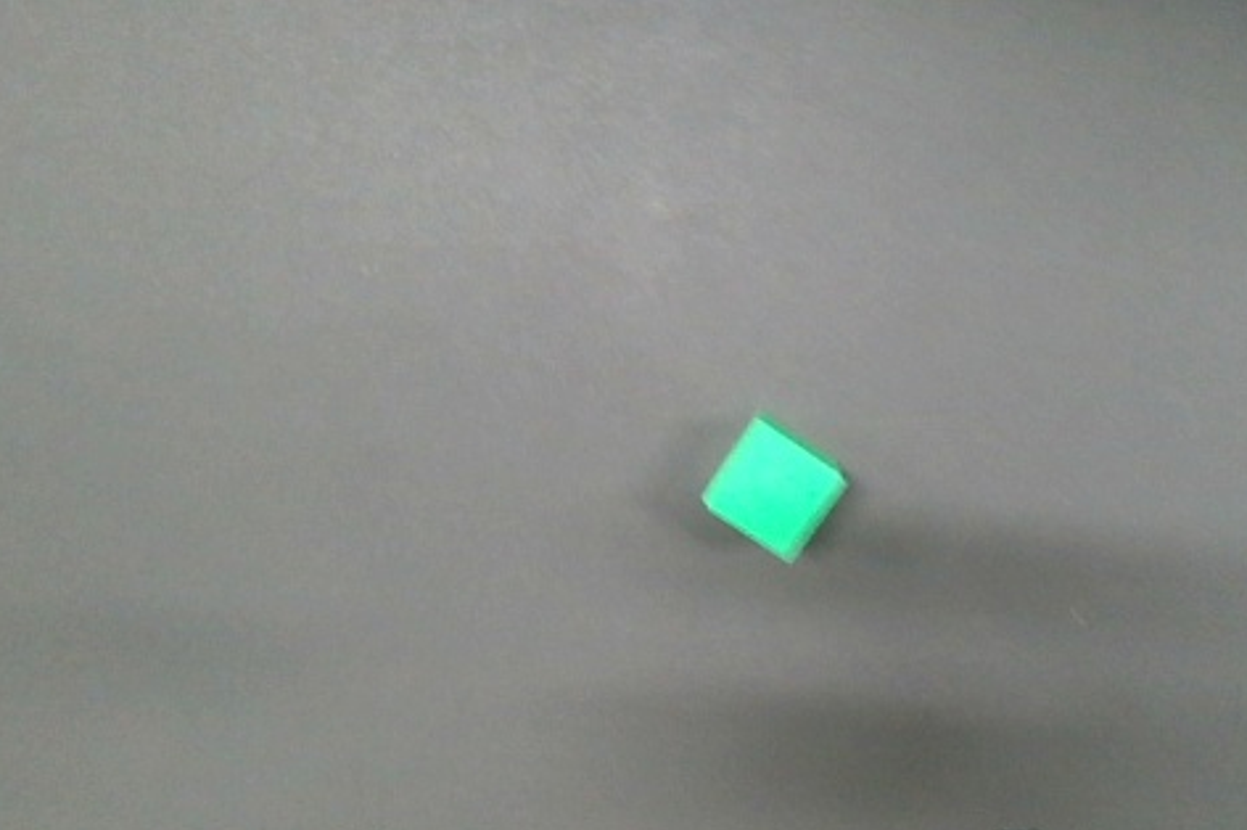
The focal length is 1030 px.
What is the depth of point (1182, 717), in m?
0.40
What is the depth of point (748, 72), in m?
0.36
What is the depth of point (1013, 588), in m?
0.39
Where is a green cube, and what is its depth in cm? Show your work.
Position in the image: (772, 490)
Endpoints: (729, 458), (823, 521)
Size in the image = sqrt((823 - 729)**2 + (521 - 458)**2) = 113 px
Real size ~ 3.9 cm
Distance = focal length * real size / size in the image = 1030 * 3.9 / 113 = 35.5 cm
